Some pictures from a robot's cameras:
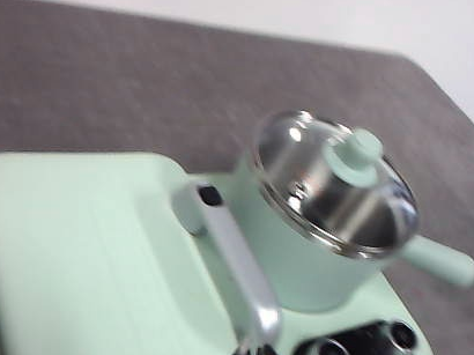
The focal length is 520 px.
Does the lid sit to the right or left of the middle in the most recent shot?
right

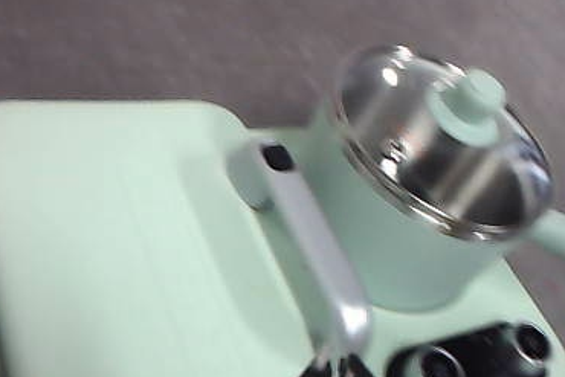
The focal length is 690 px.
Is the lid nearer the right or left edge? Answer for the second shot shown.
right

